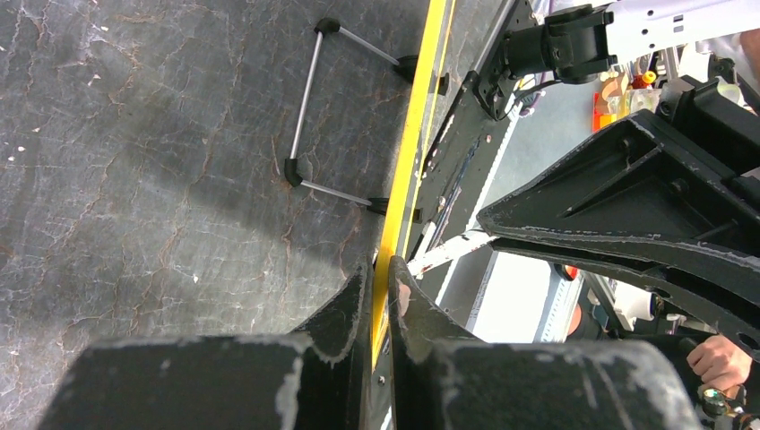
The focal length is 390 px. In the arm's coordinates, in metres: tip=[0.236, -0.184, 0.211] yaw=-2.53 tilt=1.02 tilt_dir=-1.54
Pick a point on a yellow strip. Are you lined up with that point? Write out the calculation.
Yellow strip: at (402, 163)
Spot straight below the gripper: (209, 224)
Error right in the picture ≈ 0.010 m
Error up in the picture ≈ 0.038 m
Picture right, in the arm's axes = (cos(yaw), sin(yaw)) = (cos(-2.53), sin(-2.53)) = (-0.819, -0.574)
Picture up, in the arm's axes = (-sin(yaw), cos(yaw)) = (0.574, -0.819)
Move = error right · picture right + error up · picture up = 0.010 · (-0.819, -0.574) + 0.038 · (0.574, -0.819) = (0.014, -0.037) m
Goal = tip + move = (0.236, -0.184) + (0.014, -0.037) = (0.250, -0.221) m
Distance to move = √(0.014² + (-0.037)²) = 0.040 m
Lined up (within 0.02 m)? 0.040 ≥ 0.02, so no
